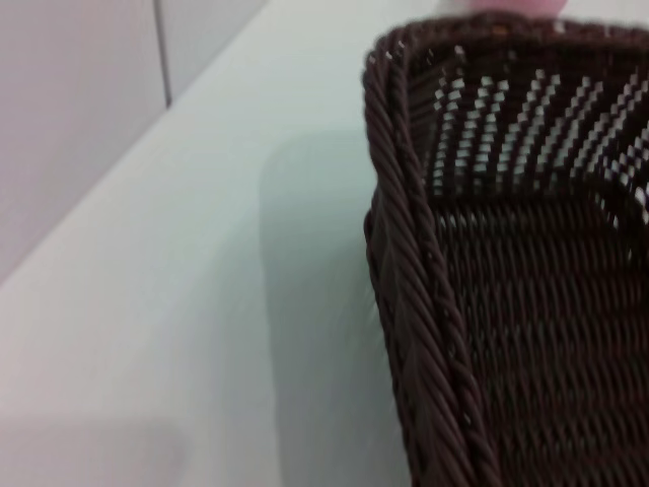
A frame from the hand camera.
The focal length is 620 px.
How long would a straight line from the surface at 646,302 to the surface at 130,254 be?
The distance is about 0.288 metres.
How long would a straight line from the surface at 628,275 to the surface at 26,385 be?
The distance is about 0.326 metres.
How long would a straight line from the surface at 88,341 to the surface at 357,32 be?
The distance is about 0.283 metres.
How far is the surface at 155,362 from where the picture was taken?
About 0.295 metres from the camera.
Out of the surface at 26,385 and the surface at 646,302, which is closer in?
That would be the surface at 26,385.
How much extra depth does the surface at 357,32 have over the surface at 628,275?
Around 0.082 metres, I think.
